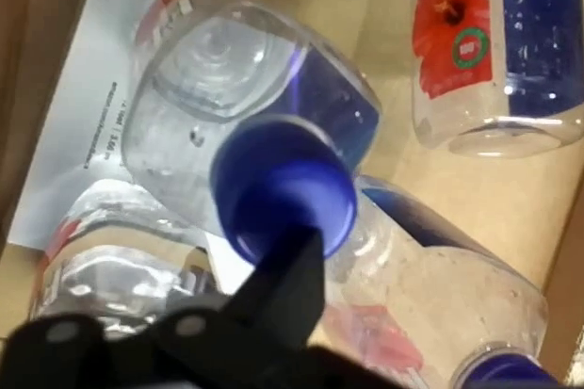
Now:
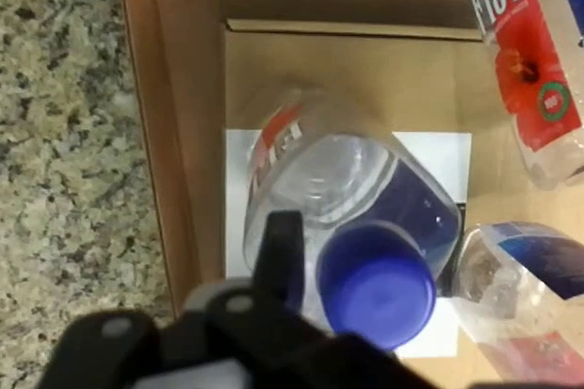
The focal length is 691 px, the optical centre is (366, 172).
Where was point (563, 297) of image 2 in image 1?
[423, 246]
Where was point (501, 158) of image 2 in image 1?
[387, 112]
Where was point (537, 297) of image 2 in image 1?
[392, 245]
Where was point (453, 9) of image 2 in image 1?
out of view
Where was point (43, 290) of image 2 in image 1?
out of view
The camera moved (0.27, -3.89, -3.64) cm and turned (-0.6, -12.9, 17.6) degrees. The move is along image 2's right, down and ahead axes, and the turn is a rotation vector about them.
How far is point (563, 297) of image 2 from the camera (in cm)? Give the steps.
Same point in image 1: (423, 246)
Lens distortion: small
Without the rotation = (423, 246) rotated by (0.6, 12.9, -17.6) degrees = (603, 196)
Disparity in y = 196 - 297 = -101 px
Pixels from centre = 196 - 172 = 24 px
Depth = (focal length × move down - pixels from centre × move ahead) / disparity = (691 × (-3.89) - 24 × (-3.64)) / (-101) = (-2687.99 - (-87.36)) / (-101) = -2600.63 / (-101) = 25.7 cm
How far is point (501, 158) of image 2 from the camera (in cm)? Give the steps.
Same point in image 1: (387, 112)
Lens distortion: small
Without the rotation = (387, 112) rotated by (0.6, 12.9, -17.6) degrees = (523, 75)
Disparity in y = 75 - 158 = -83 px
Pixels from centre = 75 - 172 = -97 px
Depth = (focal length × move down - pixels from centre × move ahead) / disparity = (691 × (-3.89) - (-97) × (-3.64)) / (-83) = (-2687.99 - 353.08) / (-83) = -3041.07 / (-83) = 36.6 cm
